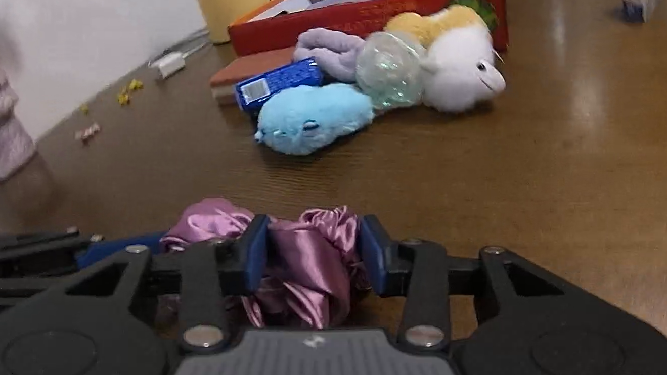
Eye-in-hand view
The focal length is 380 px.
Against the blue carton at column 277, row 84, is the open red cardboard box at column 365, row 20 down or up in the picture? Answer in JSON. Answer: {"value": "up"}
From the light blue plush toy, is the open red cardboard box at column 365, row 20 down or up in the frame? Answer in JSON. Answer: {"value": "up"}
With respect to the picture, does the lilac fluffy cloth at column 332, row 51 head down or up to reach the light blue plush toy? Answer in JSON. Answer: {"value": "down"}
